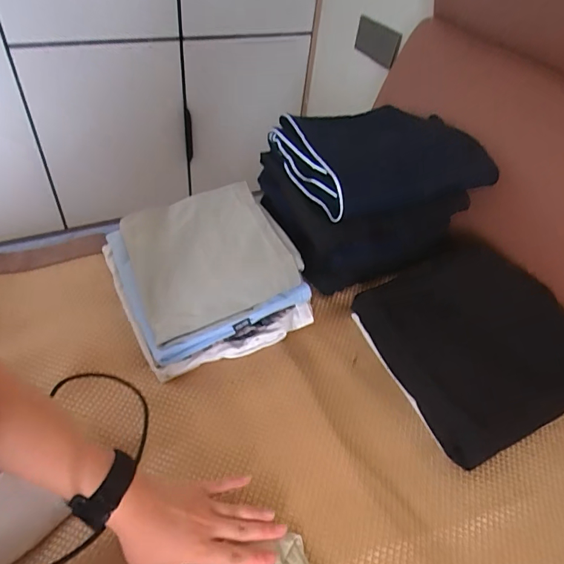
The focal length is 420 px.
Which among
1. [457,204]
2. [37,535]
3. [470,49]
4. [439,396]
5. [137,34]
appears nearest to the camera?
[37,535]

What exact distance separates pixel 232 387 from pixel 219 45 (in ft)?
3.23

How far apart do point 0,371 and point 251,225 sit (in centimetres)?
39.7

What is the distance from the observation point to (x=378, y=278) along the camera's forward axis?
659mm

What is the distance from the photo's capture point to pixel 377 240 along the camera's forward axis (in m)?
0.66

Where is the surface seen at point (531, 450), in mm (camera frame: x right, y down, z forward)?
(307, 208, 523)

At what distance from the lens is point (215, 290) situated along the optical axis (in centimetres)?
58.7

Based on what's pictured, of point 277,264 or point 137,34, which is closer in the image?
point 277,264

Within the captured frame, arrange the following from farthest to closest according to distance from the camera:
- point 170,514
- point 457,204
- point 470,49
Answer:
point 470,49 > point 457,204 > point 170,514

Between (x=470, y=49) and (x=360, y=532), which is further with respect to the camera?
(x=470, y=49)

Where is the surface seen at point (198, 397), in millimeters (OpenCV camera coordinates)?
(-105, 145, 534)

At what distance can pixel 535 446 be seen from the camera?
0.53 m

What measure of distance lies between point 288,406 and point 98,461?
23.5 cm

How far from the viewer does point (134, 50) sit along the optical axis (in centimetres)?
104.6

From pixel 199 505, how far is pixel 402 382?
29.5cm

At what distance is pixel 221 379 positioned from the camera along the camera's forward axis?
0.56 metres

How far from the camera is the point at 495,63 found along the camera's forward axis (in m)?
0.81

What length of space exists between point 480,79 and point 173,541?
94.1 cm

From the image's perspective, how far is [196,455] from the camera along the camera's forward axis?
0.49m

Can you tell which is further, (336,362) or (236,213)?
(236,213)

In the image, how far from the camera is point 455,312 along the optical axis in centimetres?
59.2

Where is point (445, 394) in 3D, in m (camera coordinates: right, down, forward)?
(0.212, 0.147, 0.551)

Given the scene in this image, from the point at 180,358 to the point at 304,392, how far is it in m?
0.17
